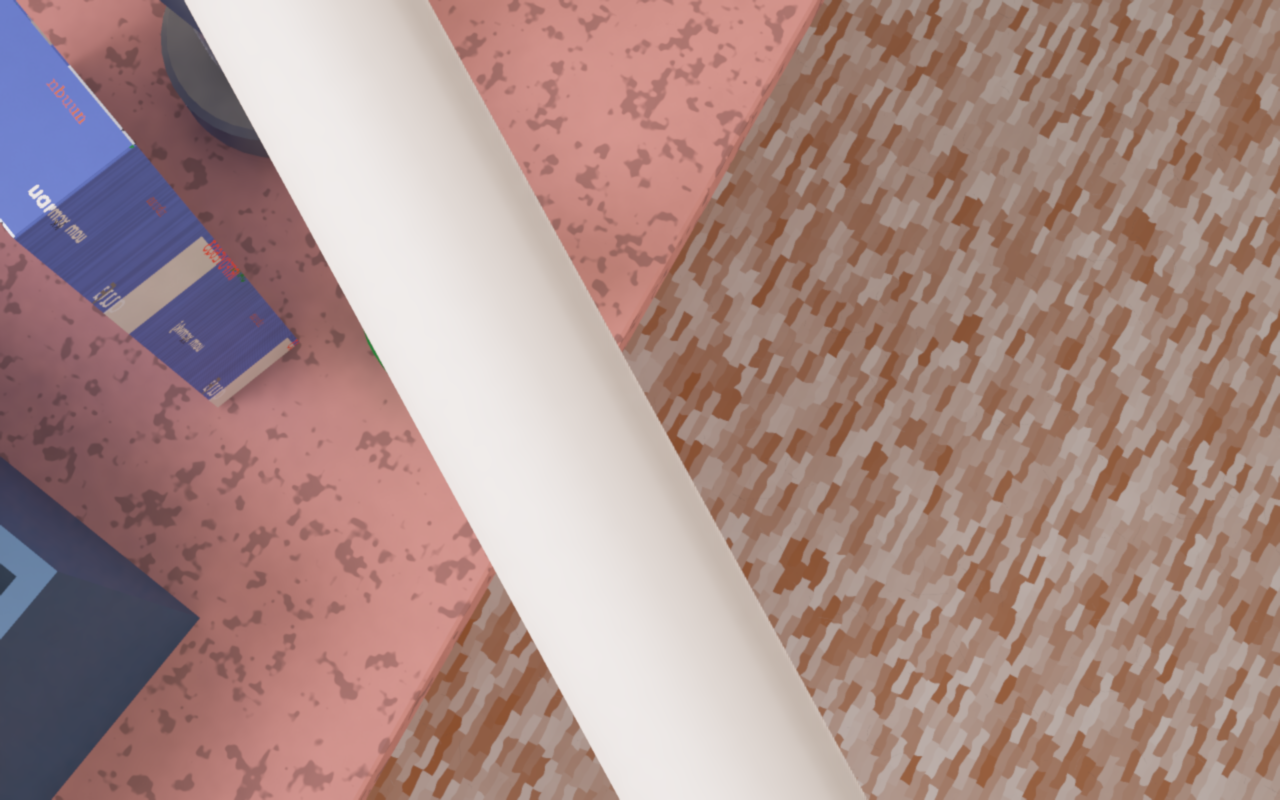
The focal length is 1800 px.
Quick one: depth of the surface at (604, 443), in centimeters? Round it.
34cm.
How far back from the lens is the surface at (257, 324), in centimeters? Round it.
86cm.
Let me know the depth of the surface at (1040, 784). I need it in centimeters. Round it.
153cm.
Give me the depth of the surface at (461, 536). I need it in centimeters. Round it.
90cm.
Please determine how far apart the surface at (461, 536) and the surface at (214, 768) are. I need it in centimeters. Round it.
16cm.
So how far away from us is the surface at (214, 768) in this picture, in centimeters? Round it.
88cm.
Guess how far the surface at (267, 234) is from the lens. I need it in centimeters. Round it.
93cm.
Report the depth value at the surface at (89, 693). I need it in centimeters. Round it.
81cm.
